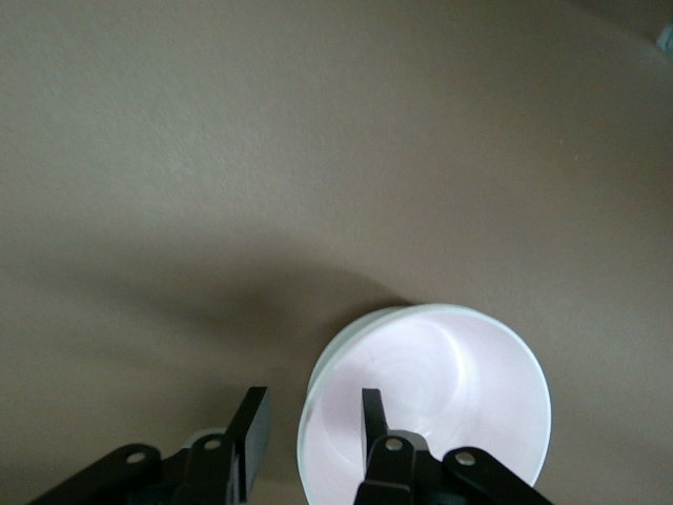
Input: Is the white bowl seen at (461, 383) positioned less than 0.04 m from the arm's fingertips? Answer in JSON.
Output: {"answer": false}
